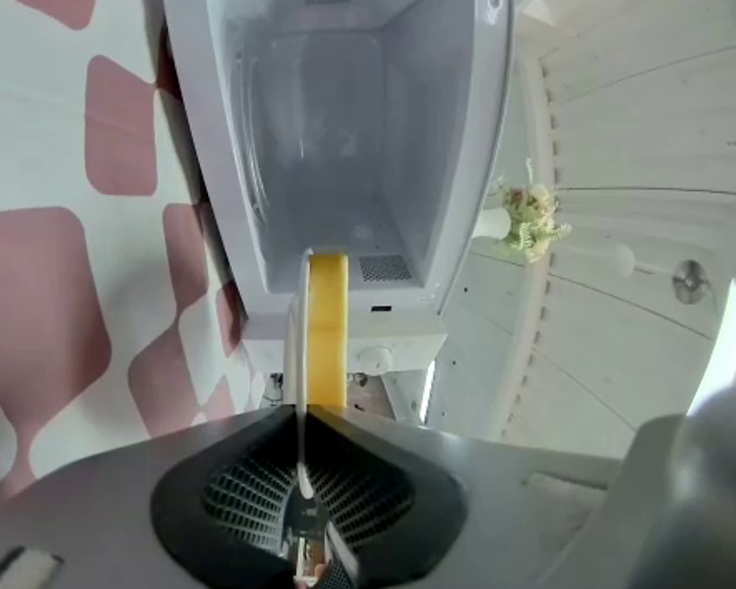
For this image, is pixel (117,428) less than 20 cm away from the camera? Yes.
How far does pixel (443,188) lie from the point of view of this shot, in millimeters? 215 mm.
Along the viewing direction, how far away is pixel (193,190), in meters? Its depth is about 0.175 m.
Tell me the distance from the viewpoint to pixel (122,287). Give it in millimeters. Maybe 101 mm.
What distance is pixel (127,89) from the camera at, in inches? Estimated at 3.1 in.
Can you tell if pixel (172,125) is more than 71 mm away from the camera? Yes.
